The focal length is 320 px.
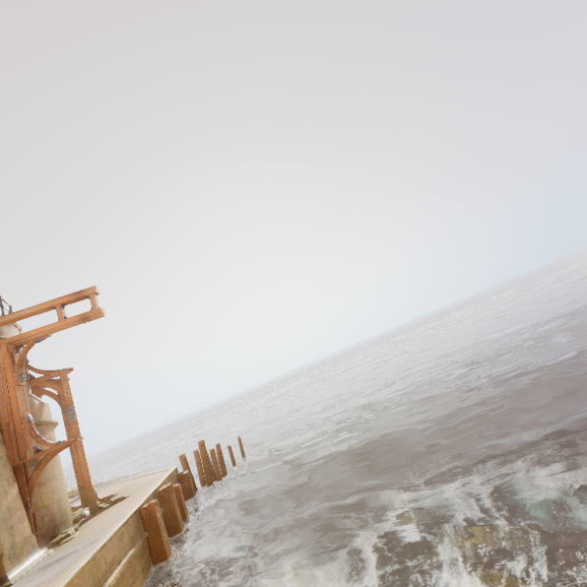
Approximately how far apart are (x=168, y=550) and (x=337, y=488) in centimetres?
546

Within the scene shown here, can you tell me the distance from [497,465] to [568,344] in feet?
40.8

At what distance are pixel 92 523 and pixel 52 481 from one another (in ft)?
5.95

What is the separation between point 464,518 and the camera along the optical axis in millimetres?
6887

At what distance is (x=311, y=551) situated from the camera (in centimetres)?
799

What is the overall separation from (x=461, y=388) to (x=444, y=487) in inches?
383

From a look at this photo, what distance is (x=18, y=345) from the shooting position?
30.4 ft

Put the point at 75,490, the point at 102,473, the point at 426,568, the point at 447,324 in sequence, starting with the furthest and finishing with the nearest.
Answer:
1. the point at 447,324
2. the point at 102,473
3. the point at 75,490
4. the point at 426,568

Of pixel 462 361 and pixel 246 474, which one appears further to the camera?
pixel 462 361

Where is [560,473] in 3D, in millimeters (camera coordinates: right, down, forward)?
(5883, 3971, 7055)

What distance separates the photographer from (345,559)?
714cm

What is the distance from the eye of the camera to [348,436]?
16617mm

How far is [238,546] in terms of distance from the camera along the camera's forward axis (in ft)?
32.1

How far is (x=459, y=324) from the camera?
5903cm

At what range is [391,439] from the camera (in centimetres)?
1352

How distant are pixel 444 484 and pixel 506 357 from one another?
1425cm

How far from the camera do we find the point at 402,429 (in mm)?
14182

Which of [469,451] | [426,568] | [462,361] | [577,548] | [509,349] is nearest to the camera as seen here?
[577,548]

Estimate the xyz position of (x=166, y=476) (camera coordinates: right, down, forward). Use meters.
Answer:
(-4.75, 6.88, 11.84)

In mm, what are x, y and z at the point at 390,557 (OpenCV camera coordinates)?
(1880, 5142, 6192)

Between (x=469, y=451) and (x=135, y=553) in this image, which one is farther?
(x=469, y=451)

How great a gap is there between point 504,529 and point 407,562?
1.97 metres
